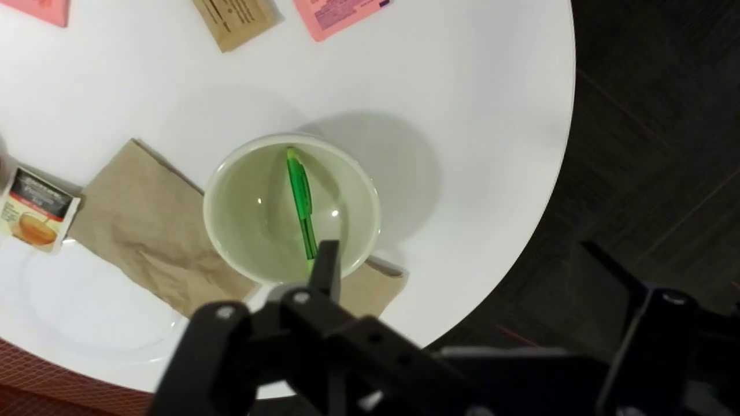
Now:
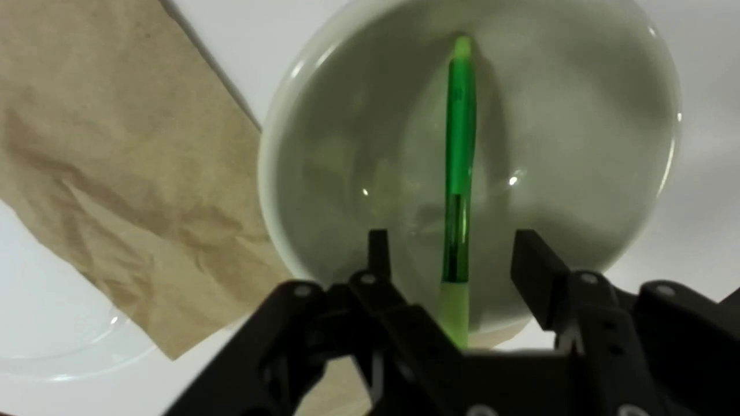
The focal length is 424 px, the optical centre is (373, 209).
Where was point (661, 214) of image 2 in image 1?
[458, 205]
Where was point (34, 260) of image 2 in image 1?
[131, 293]
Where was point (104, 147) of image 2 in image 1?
[154, 232]
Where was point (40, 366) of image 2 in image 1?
[142, 355]
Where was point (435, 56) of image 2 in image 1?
[285, 163]
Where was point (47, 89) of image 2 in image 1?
[126, 212]
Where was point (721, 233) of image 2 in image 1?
[503, 209]
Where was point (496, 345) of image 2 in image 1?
[400, 301]
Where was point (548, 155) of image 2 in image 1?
[352, 195]
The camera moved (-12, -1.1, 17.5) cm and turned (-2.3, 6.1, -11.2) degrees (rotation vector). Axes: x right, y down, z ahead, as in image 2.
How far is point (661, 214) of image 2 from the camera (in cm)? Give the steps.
In image 1: (458, 205)
Lens distortion: small
Corrected for the turn = (458, 205) rotated by (2.3, -6.1, 11.2) degrees = (413, 200)
Shift in x = 413 - 661 = -248 px
Pixels from centre = 413 - 373 = 40 px
Depth = (focal length * move right - pixels from centre * move ahead) / shift = (424 * (-12) - 40 * 17.5) / (-248) = (-5088 - 700) / (-248) = -5788 / (-248) = 23.3 cm
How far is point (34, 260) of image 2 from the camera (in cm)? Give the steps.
In image 1: (131, 293)
Lens distortion: small
Corrected for the turn = (131, 293) rotated by (2.3, -6.1, 11.2) degrees = (58, 225)
Shift in y = 225 - 260 = -35 px
Pixels from centre = 225 - 209 = 16 px
Depth = (focal length * move down - pixels from centre * move ahead) / shift = (424 * (-1.1) - 16 * 17.5) / (-35) = (-466.4 - 280) / (-35) = -746.4 / (-35) = 21.3 cm
